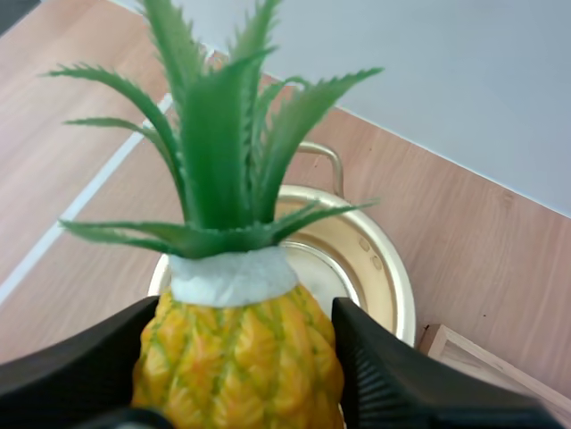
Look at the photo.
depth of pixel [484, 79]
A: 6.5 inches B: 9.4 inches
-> B: 9.4 inches
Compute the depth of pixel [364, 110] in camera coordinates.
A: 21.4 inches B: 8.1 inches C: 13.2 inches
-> C: 13.2 inches
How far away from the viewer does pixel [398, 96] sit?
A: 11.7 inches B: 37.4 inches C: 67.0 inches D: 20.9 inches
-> A: 11.7 inches
